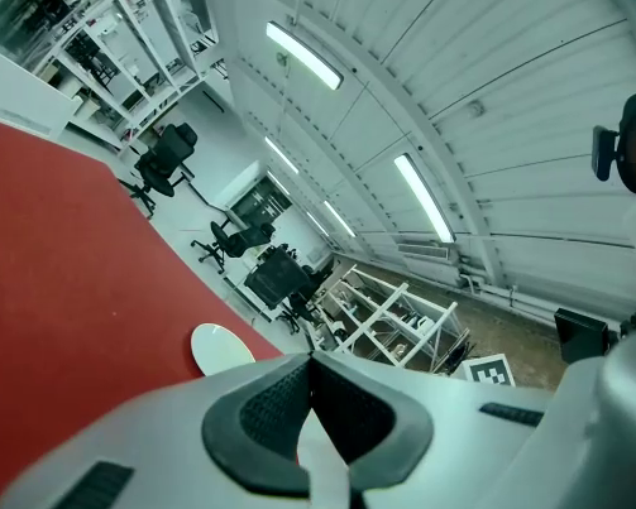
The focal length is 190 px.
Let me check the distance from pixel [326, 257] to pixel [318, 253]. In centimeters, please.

About 24 centimeters.

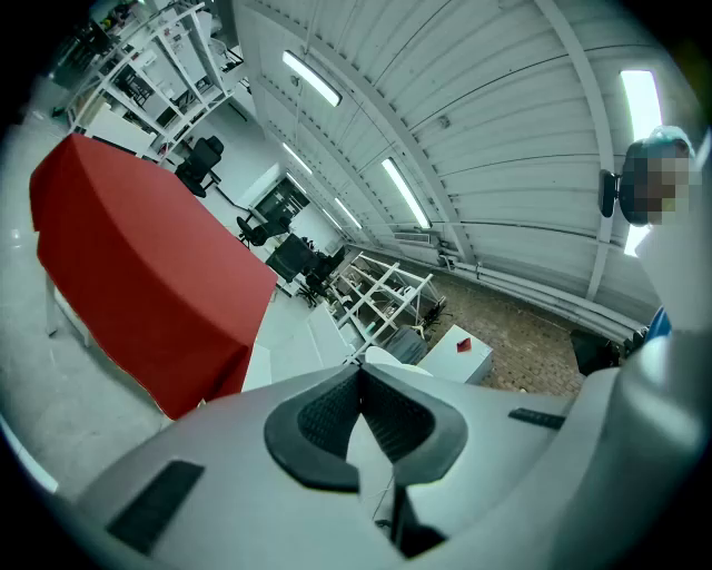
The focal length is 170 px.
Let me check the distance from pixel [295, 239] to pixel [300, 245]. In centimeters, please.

About 10 centimeters.

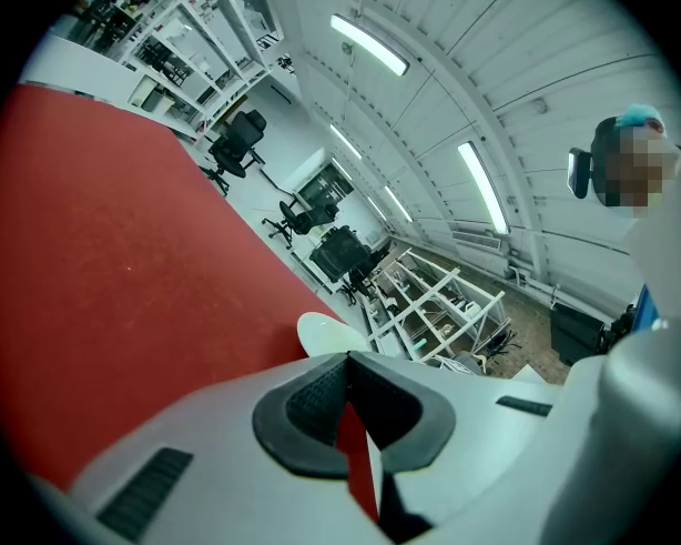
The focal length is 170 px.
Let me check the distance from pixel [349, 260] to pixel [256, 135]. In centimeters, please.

About 216 centimeters.

